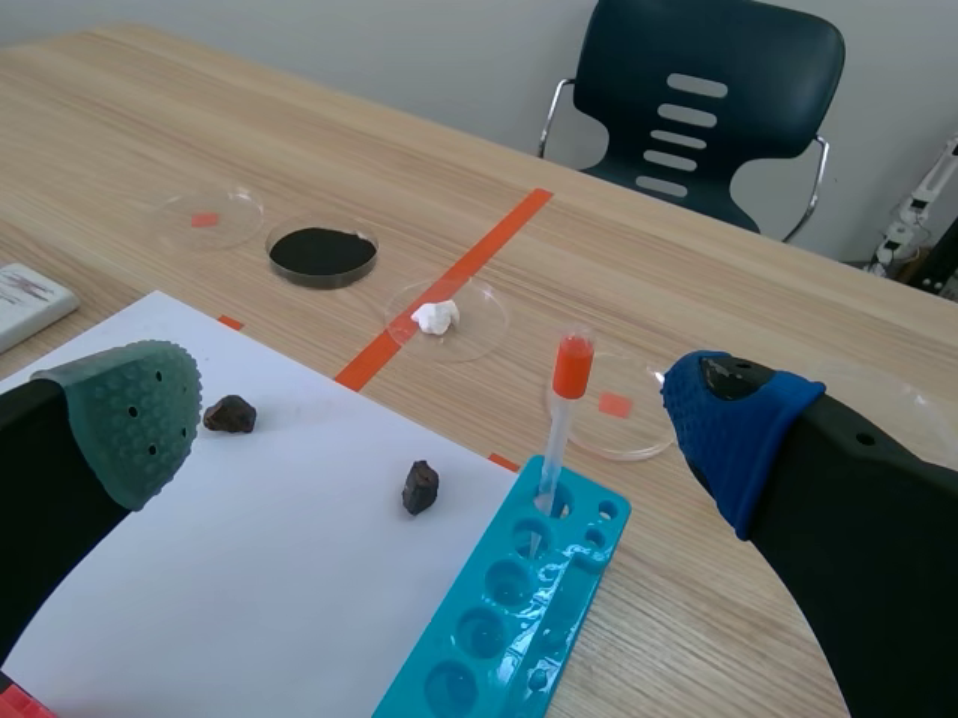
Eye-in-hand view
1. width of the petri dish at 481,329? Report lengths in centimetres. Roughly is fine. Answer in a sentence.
A gripper closing on the petri dish at 481,329 needs an opening of about 9 cm.
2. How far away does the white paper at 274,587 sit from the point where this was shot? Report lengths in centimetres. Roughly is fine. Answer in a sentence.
The white paper at 274,587 appears at a camera distance of 29 cm.
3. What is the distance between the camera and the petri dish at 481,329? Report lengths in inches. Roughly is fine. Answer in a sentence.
Measured from the camera, the petri dish at 481,329 is 17 in away.
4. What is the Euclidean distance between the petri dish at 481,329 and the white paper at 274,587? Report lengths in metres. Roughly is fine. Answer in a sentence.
From the petri dish at 481,329 to the white paper at 274,587 it is 0.22 m.
